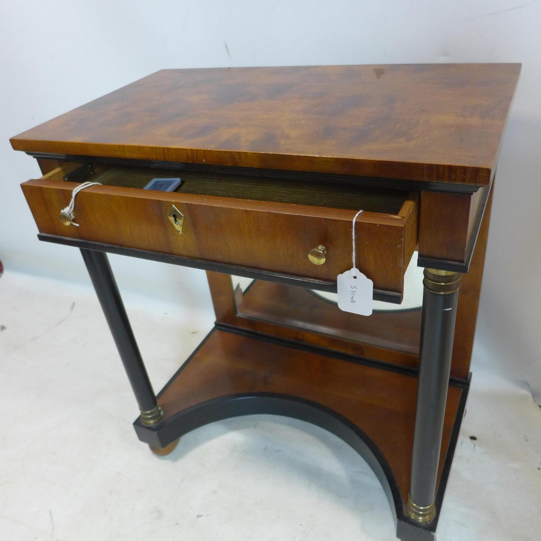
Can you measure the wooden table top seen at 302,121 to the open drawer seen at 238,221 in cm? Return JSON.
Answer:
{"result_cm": 17.4}
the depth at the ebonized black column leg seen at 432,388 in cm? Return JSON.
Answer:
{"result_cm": 106.6}
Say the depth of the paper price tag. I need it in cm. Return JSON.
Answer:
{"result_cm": 96.8}
